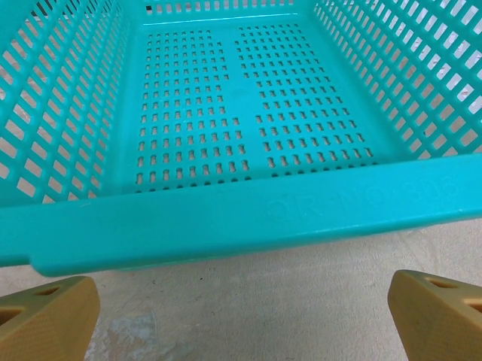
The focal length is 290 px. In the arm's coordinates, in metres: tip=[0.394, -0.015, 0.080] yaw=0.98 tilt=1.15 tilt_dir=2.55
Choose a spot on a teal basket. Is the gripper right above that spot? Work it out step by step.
Teal basket: at (212, 128)
Where the gripper would land: (240, 331)
Gap right in the picture ≈ -0.022 m
Gap up in the picture ≈ 0.138 m
Picture right, in the arm's axes = (cos(yaw), sin(yaw)) = (cos(0.98), sin(0.98)) = (0.557, 0.830)
Picture up, in the arm's axes = (-sin(yaw), cos(yaw)) = (-0.830, 0.557)
Move = gap right × picture right + gap up × picture up = -0.022 × (0.557, 0.830) + 0.138 × (-0.830, 0.557) = (-0.127, 0.059) m
Goal = tip + move = (0.394, -0.015) + (-0.127, 0.059) = (0.267, 0.044) m
Distance to move = √((-0.127)² + 0.059²) = 0.140 m
Lined up (within 0.02 m)? 0.140 ≥ 0.02, so no
